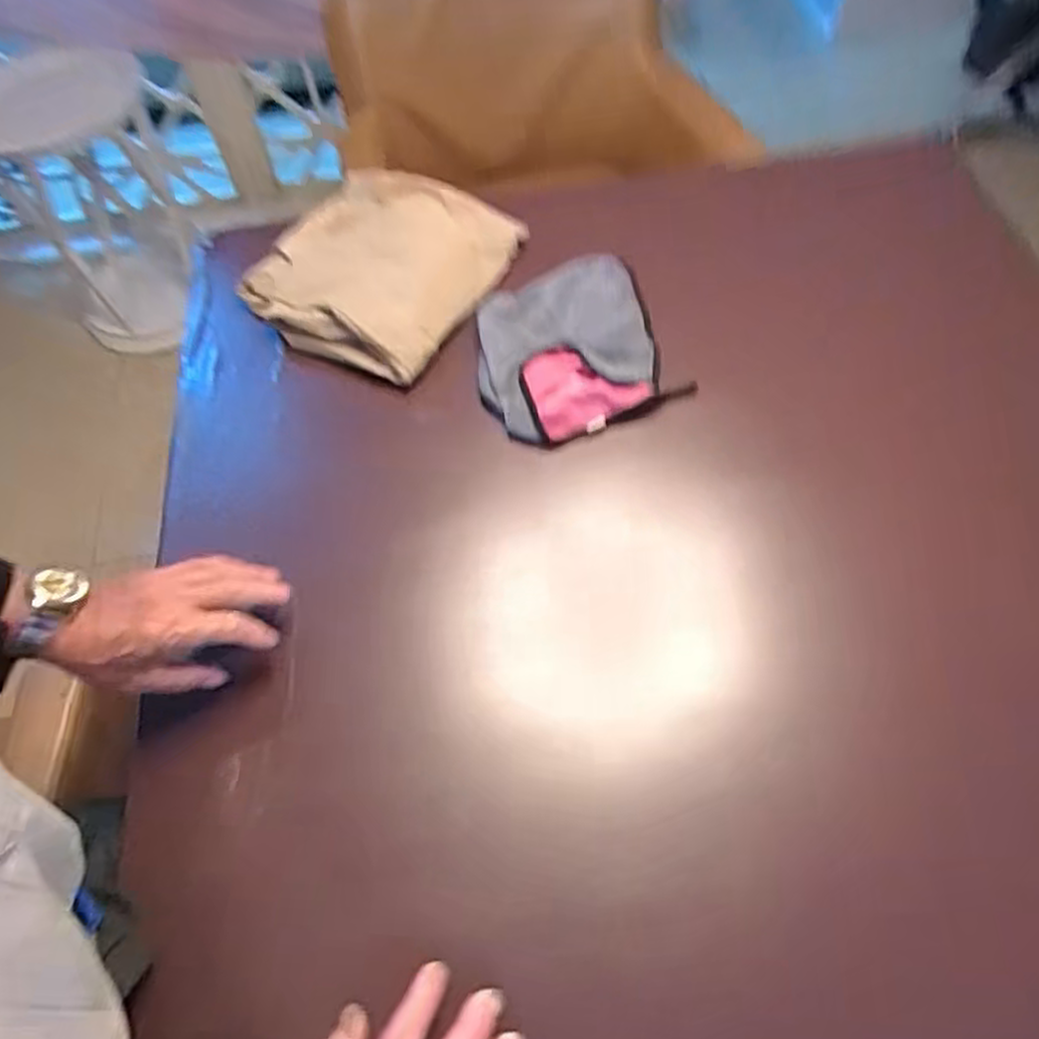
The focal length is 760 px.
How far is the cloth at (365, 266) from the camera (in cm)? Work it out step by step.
Opposite edges: (450, 185), (304, 352)
Physical span ≈ 25.2 cm
Apparent span = √((450 − 304)² + (352 − 185)²) = 222 px
Distance = focal length × physical span / apparent span = 760 × 25.2 / 222 = 86.3 cm
